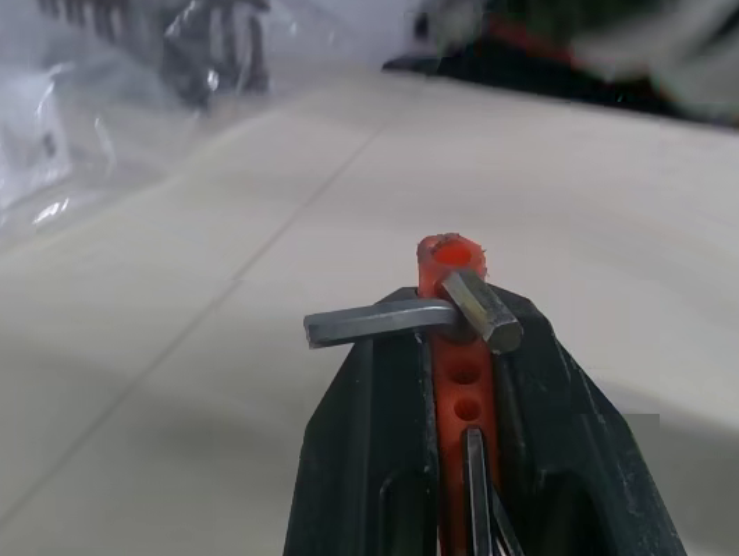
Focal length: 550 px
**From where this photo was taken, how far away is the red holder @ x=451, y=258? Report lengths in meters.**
0.079

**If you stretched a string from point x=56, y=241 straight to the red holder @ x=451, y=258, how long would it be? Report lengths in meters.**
0.324

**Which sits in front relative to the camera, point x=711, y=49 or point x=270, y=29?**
point x=711, y=49

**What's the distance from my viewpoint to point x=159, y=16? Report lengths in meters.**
0.467

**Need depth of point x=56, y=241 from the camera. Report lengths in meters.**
0.333

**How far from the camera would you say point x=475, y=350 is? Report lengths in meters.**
0.074

